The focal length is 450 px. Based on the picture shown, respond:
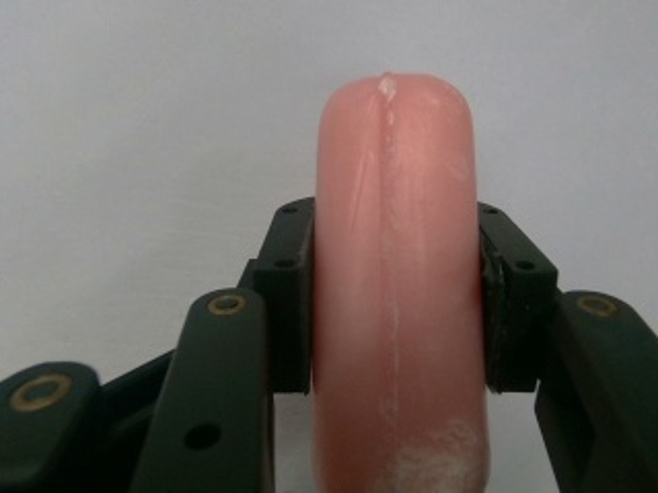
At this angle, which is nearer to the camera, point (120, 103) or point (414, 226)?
point (414, 226)

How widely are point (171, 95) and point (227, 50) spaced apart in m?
0.022

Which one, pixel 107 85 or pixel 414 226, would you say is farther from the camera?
pixel 107 85

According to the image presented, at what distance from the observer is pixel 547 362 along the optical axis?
73mm

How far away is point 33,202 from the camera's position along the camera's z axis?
0.429ft

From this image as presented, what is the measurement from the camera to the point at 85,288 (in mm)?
126

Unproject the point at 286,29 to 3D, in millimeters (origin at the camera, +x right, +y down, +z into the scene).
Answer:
(-13, -69, 142)

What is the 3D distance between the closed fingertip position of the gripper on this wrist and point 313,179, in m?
0.034

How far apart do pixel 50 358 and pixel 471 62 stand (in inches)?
5.91

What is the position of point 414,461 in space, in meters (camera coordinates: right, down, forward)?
(0.012, 0.029, 0.060)

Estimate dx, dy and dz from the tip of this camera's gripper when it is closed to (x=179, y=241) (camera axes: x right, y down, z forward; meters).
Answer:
(-0.054, 0.003, 0.022)

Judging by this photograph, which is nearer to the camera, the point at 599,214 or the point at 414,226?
the point at 414,226

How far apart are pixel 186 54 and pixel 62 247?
0.222 ft

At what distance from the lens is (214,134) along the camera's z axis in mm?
135

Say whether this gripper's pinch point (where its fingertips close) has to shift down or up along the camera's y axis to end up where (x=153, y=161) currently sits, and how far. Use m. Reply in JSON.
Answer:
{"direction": "up", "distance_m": 0.020}

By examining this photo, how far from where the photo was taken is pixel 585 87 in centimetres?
14.0

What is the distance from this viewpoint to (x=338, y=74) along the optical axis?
139 mm

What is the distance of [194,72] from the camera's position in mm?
139

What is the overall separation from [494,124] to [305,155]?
6.0 centimetres

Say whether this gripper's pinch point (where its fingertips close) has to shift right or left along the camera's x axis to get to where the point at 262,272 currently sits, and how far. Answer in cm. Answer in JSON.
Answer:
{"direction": "left", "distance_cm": 2.3}

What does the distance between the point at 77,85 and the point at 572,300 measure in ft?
0.476

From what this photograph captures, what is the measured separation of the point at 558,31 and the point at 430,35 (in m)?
0.044

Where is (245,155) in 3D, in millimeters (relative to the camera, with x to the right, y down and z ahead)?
(-24, -27, 134)

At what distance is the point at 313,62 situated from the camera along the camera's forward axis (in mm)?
140

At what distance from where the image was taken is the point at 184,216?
0.428 feet
